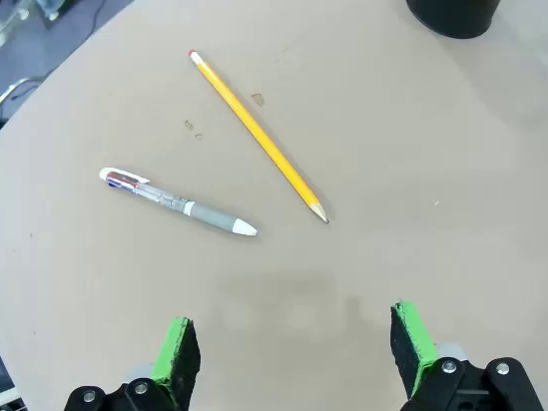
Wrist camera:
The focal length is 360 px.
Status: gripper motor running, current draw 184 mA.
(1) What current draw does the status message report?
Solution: The reported current draw is 184 mA.
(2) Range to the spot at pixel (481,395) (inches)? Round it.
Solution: roughly 3 inches
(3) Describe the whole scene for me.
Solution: A light-coloured table holds a yellow pencil and a white and grey pen, with a few small marks on its surface. The lower part of a black object, possibly a cup, shows at the top right. Two black gripper fingers with bright green pads reach in from the bottom, and a bit of the area beyond the table shows at the left.
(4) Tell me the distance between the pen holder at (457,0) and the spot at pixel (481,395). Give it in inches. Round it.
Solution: roughly 10 inches
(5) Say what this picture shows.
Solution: A pen and a pencil lie on a pale tabletop in front of two black gripper fingers with green pads.
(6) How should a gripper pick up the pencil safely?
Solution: Grip it gently around the middle of its shaft and keep the sharp tip from pressing against anything.
